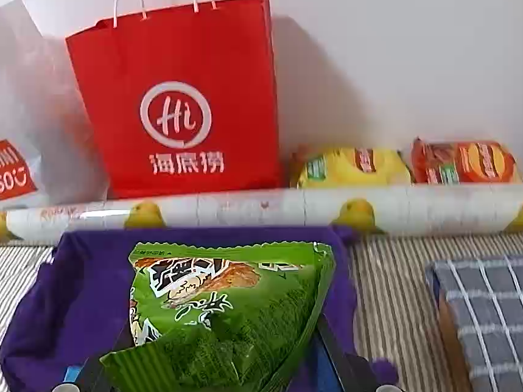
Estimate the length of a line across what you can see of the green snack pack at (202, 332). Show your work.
Real size ≈ 4.8 cm
Edge pixels: (129, 312), (301, 360)
Size in pixels = √((301 − 129)² + (360 − 312)²) = 179 px
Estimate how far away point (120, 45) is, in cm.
36.4
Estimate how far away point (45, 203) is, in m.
0.481
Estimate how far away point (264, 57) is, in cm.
36.2
